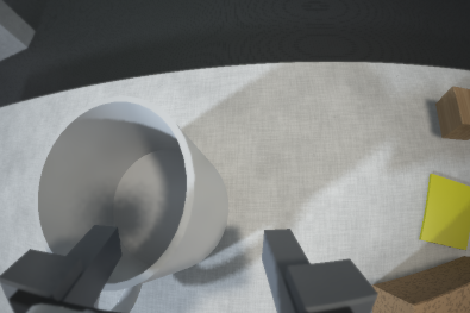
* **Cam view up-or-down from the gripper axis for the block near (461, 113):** up
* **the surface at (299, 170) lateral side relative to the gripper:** right
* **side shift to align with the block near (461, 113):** right 0.176m
